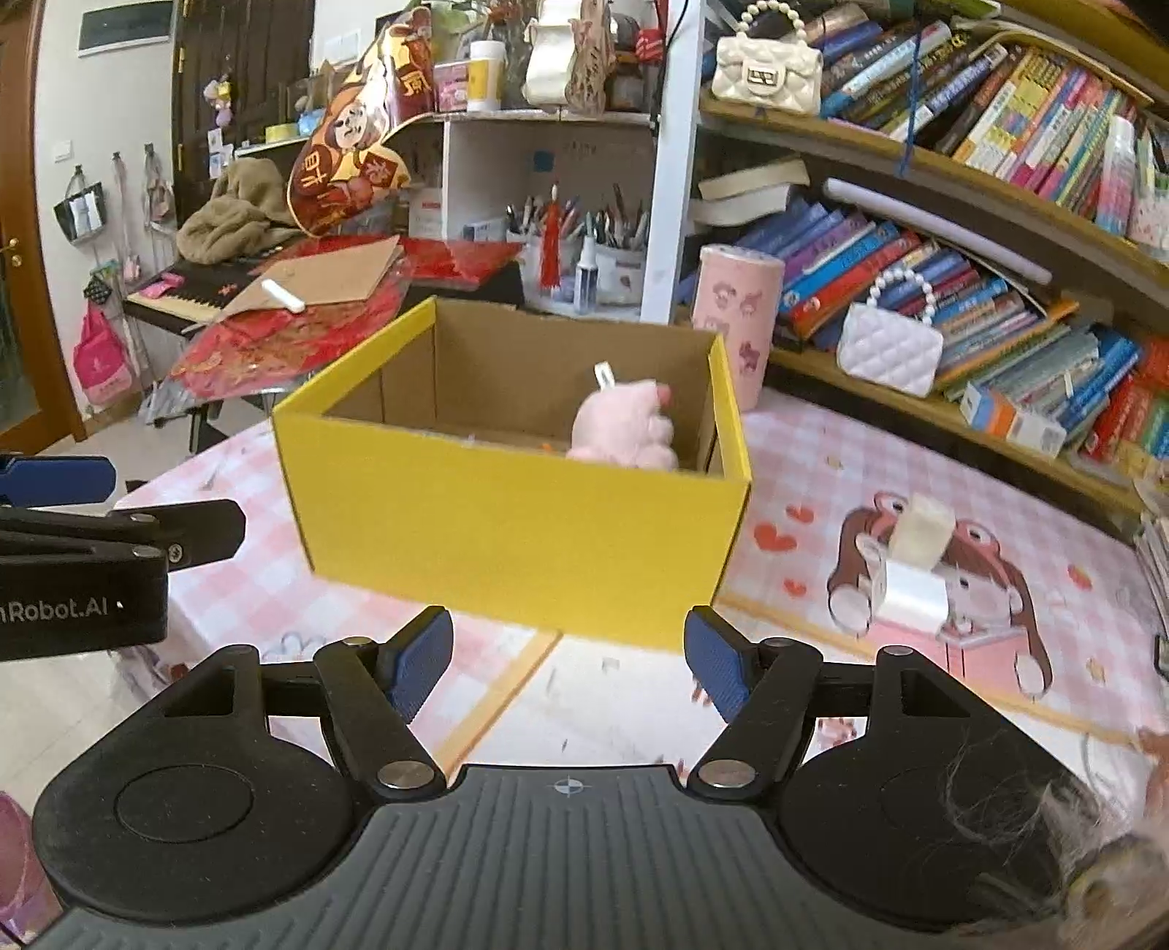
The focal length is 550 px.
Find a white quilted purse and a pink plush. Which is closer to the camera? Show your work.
White quilted purse: at (886, 348), depth ≈ 52.4 cm
Pink plush: at (619, 427), depth ≈ 36.2 cm
Compare the depths: 36.2 < 52.4
Closer to the camera: pink plush
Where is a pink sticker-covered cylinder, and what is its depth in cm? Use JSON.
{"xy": [736, 302], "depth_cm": 47.7}
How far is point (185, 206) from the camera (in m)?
1.686
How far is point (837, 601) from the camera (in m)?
0.325
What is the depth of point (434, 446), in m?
0.238
